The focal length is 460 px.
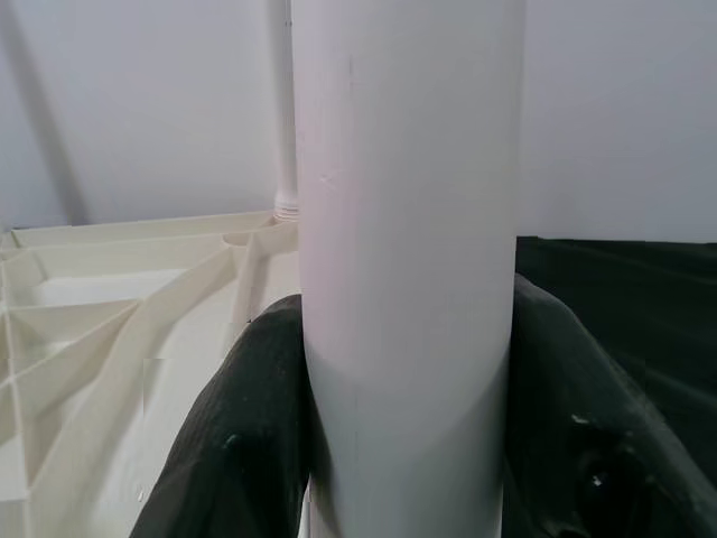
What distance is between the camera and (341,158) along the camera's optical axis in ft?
0.20

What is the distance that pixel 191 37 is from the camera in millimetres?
426

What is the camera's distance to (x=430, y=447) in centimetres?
6.4

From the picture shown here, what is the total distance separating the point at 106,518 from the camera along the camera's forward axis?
19.9 cm

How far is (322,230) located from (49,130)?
1.829 ft

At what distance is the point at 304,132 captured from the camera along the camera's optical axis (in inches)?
2.60

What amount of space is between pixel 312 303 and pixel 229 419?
20 millimetres

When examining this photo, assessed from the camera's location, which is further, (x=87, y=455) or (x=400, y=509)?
(x=87, y=455)

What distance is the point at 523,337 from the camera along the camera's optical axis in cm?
6.6

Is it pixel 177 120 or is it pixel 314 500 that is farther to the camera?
pixel 177 120

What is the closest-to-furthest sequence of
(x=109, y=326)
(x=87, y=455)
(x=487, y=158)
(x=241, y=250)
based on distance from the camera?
(x=487, y=158), (x=87, y=455), (x=109, y=326), (x=241, y=250)

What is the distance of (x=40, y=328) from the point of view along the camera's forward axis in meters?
0.32

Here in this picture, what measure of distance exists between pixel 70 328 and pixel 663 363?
0.41 metres

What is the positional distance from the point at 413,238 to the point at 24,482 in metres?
0.26

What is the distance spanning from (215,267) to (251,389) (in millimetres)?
370

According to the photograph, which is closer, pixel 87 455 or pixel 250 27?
pixel 87 455

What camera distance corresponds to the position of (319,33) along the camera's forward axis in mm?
61

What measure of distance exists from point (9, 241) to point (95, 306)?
184 mm

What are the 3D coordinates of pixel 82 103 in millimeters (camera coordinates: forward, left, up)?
(472, 289, 167)

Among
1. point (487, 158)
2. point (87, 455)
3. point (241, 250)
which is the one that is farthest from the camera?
point (241, 250)

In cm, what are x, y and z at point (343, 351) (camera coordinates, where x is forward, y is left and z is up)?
(6.4, 0.2, -1.2)

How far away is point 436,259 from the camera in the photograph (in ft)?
0.20

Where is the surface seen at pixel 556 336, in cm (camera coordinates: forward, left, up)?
(6.3, -2.8, -1.0)
